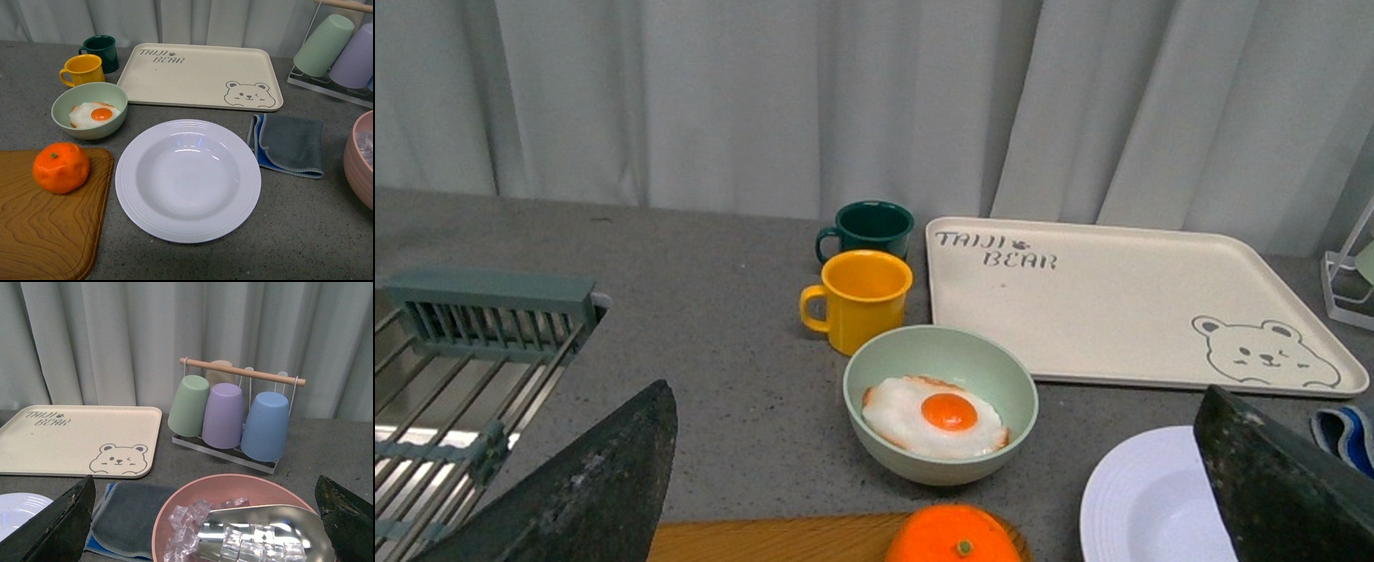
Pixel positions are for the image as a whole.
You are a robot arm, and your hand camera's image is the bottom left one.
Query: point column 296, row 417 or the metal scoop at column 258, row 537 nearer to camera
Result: The metal scoop at column 258, row 537.
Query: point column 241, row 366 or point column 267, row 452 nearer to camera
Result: Point column 267, row 452.
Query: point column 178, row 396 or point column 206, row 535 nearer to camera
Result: Point column 206, row 535.
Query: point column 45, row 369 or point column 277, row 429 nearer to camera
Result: Point column 277, row 429.
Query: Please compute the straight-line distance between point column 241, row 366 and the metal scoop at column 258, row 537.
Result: About 44.5cm.
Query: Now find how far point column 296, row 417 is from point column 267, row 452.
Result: About 30.0cm.
